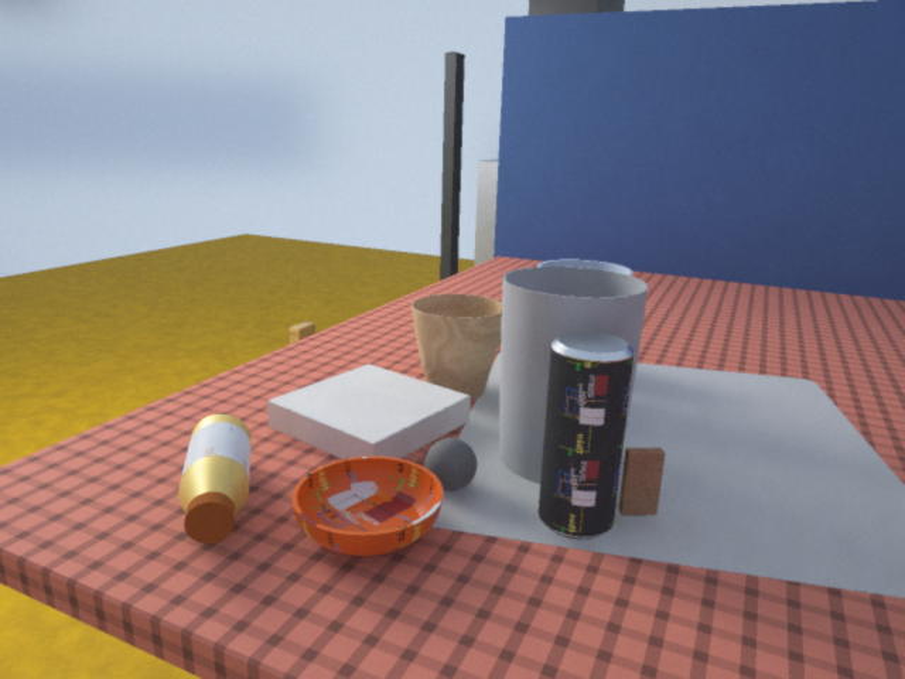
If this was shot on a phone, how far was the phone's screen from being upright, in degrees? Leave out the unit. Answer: 18
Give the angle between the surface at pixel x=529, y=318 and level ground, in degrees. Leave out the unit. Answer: 89
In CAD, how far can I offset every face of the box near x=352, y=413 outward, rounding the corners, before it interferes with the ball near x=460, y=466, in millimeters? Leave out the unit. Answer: 39
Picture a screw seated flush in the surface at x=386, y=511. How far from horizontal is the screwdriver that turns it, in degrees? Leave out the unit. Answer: 90
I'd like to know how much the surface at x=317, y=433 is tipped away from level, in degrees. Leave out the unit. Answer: 90
